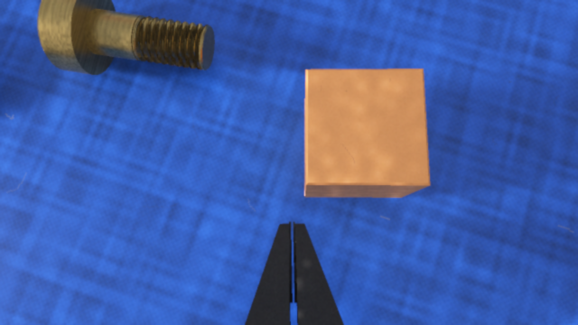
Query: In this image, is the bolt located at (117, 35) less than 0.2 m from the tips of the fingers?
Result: Yes.
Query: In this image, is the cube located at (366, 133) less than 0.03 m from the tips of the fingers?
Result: No.
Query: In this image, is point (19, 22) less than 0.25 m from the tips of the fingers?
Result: Yes.
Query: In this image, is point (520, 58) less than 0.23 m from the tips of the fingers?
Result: Yes.
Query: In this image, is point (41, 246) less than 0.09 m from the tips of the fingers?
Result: No.
